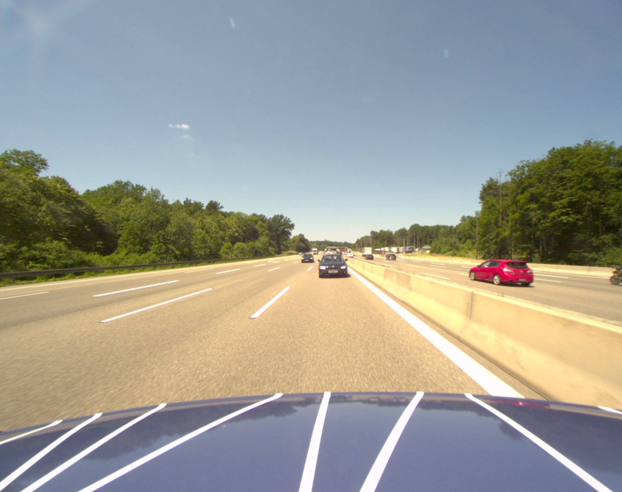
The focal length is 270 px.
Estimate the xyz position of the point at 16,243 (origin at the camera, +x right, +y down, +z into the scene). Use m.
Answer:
(-25.11, -0.13, 25.16)

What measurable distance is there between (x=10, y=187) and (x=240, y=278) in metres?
23.5

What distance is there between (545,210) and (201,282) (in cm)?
7394

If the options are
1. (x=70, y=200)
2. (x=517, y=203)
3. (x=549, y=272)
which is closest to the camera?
(x=549, y=272)

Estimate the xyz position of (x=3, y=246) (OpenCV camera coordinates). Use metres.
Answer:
(-22.67, 0.08, 21.82)

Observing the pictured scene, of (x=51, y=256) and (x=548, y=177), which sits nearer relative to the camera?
(x=51, y=256)

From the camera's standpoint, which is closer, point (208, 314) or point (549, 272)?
point (208, 314)

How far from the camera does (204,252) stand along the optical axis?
54.4 meters

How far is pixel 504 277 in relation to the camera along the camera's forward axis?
46.2 feet

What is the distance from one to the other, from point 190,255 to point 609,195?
8079 centimetres

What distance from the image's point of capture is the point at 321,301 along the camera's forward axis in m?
9.37

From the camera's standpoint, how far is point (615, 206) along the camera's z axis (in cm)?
4767

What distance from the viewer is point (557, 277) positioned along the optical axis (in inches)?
460

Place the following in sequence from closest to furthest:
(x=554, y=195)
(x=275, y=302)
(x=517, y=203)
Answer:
(x=275, y=302)
(x=554, y=195)
(x=517, y=203)

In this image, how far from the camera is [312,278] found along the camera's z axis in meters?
17.4

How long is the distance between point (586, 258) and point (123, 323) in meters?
75.3

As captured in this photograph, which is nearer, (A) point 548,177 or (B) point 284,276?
(B) point 284,276

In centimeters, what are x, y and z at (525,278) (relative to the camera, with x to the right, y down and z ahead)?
(1031, 160, 1252)

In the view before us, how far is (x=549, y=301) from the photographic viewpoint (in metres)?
10.3

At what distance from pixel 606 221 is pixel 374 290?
72634 mm

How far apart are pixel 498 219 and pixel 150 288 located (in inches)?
3269

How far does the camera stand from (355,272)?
20462mm

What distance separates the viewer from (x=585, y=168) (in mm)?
51884
